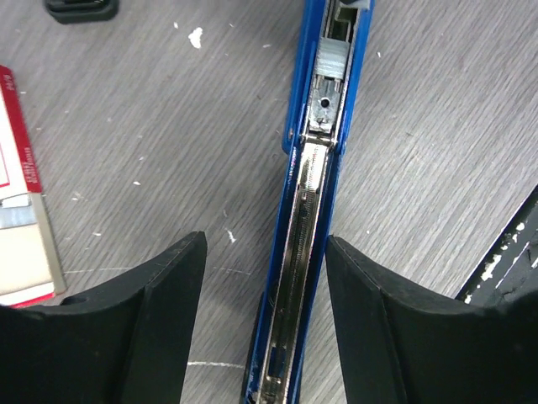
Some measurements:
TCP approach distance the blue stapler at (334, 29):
0.070 m
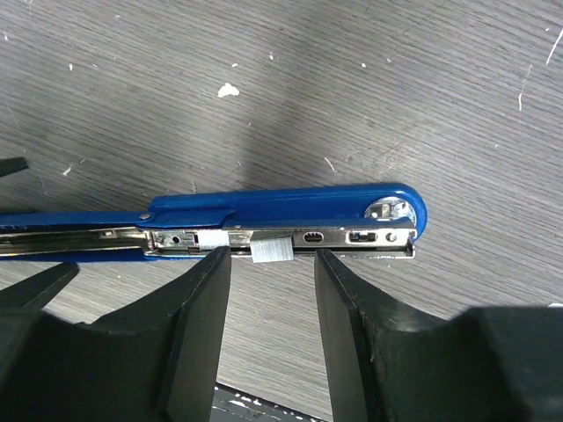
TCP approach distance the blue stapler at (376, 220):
0.024 m
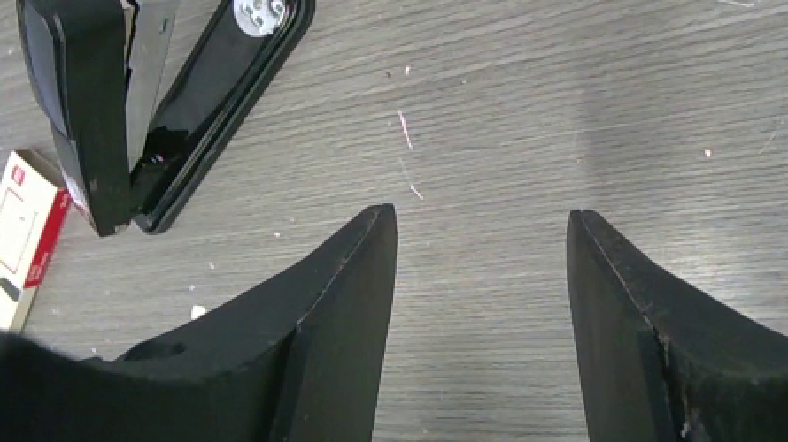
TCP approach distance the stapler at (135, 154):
0.106 m
